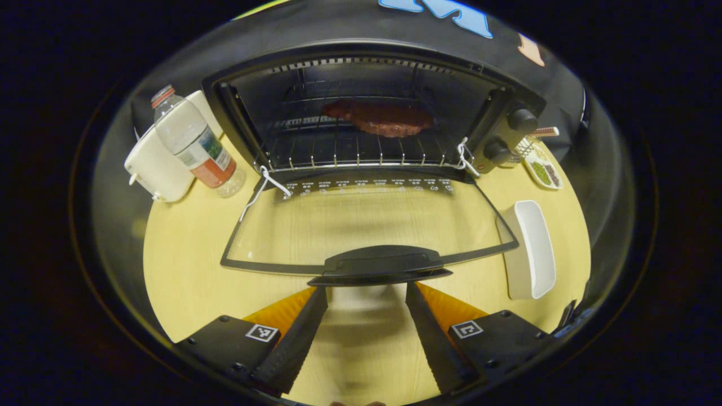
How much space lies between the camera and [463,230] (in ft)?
0.626

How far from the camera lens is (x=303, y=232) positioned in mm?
191

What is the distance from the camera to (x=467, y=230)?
0.191 meters

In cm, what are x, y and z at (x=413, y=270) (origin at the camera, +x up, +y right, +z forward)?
(-4.8, 3.4, 10.8)

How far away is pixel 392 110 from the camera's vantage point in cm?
18.8

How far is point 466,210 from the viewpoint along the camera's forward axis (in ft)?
0.670

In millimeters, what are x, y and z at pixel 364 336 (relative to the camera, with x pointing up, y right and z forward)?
(-152, 2, 140)

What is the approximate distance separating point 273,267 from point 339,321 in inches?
3.63

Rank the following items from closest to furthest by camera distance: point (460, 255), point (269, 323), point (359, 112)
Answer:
point (269, 323) < point (460, 255) < point (359, 112)

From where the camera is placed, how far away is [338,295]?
0.162 m

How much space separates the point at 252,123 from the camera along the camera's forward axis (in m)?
0.145

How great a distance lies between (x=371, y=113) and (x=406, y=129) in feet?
0.156

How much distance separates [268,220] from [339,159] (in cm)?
11.9

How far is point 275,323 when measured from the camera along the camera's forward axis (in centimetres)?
7.4

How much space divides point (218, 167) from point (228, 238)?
0.106 metres

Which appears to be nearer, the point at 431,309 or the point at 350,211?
the point at 431,309

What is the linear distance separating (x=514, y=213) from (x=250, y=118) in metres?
0.327

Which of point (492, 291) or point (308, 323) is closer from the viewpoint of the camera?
point (308, 323)

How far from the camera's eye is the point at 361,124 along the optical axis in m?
0.183

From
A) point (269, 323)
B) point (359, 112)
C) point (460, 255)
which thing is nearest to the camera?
point (269, 323)

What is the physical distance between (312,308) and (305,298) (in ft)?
0.043

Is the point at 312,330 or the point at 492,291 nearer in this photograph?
the point at 312,330

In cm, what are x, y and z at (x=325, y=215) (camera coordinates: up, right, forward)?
(-1.1, -4.2, 20.1)
